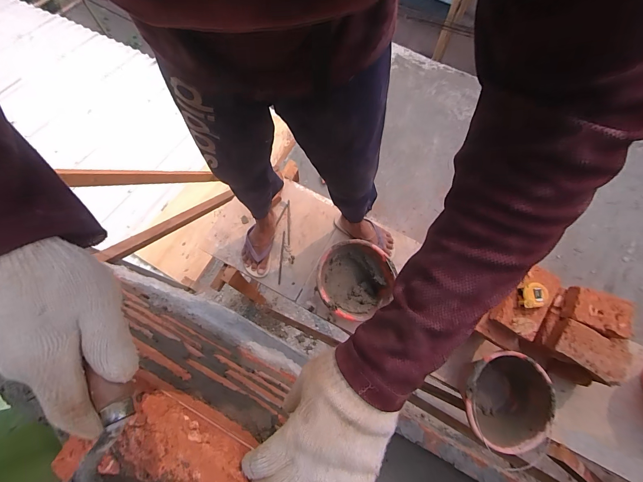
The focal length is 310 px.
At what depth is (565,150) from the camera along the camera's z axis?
0.572 feet

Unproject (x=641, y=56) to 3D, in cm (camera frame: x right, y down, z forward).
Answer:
(14.5, -8.4, 13.9)

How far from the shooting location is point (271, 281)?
3.571 feet

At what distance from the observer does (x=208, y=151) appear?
0.636 meters

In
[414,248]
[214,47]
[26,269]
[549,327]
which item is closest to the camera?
[26,269]

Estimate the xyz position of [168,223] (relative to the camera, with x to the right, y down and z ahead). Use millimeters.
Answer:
(-701, -83, 1413)

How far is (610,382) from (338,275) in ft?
2.511

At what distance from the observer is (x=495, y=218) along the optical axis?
200mm

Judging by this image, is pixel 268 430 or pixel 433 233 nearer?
pixel 433 233

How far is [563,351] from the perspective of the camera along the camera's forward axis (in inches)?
32.27

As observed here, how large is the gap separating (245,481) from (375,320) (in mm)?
199

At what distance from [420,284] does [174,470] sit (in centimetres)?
28.5

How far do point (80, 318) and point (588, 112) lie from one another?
1.080 feet

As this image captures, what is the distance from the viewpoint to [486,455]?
175.7 centimetres

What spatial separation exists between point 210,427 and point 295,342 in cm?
191.2

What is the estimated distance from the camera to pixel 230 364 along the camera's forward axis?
0.615m

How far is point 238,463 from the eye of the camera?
28.8 cm

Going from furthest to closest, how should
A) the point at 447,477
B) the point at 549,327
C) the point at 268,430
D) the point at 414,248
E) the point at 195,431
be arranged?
the point at 447,477
the point at 414,248
the point at 549,327
the point at 268,430
the point at 195,431

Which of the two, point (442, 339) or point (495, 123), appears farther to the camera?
point (442, 339)

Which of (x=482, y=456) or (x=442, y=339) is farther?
(x=482, y=456)

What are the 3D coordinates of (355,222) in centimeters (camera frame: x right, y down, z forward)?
(11.3, -6.2, 101.6)

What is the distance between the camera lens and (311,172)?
2588mm

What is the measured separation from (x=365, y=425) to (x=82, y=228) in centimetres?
28.8
